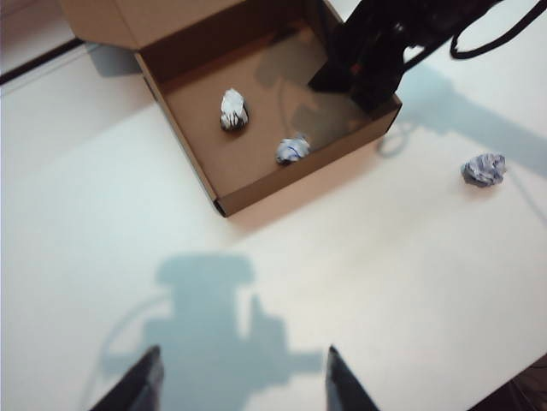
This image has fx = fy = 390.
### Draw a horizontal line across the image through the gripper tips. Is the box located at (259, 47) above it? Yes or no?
Yes.

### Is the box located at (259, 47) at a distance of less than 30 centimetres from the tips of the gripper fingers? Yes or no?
No.

